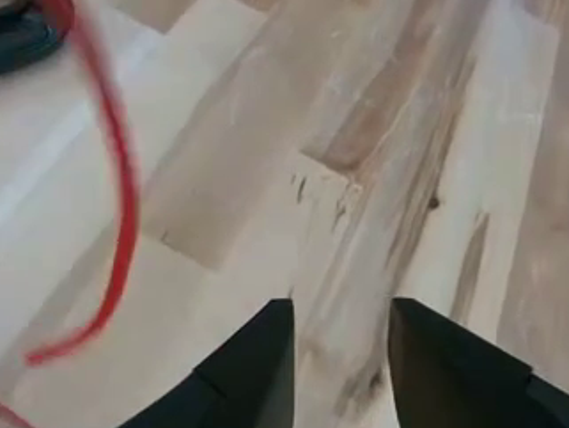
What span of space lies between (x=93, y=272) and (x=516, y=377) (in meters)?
0.20

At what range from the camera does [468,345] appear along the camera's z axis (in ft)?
0.27

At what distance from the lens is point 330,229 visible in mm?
279

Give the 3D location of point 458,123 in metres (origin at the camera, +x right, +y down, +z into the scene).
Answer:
(0.102, -0.053, 0.342)

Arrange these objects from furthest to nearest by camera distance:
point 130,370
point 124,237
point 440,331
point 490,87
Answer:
point 490,87 → point 124,237 → point 130,370 → point 440,331

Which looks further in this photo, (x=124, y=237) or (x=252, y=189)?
(x=252, y=189)

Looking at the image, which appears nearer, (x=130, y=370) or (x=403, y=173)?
(x=130, y=370)

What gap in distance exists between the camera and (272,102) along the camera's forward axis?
1.011 feet

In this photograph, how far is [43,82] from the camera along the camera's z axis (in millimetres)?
273

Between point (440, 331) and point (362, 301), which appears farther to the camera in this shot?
point (362, 301)

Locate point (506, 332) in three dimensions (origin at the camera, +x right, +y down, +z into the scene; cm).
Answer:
(10.8, 5.8, 27.9)

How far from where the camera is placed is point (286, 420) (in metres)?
0.09

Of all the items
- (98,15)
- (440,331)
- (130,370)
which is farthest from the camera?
(98,15)

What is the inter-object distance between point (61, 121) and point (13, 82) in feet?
0.10

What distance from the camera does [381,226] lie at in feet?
0.95

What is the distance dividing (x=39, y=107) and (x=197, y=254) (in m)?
0.10

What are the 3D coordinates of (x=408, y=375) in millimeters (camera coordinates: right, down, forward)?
(19, 25, 88)

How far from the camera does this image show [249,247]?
0.858ft

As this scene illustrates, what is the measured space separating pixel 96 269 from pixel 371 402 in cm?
12.8

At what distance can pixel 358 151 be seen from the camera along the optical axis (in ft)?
1.01

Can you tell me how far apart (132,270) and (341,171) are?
119 mm

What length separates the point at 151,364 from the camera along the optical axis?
0.734ft

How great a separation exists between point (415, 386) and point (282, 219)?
7.57 inches
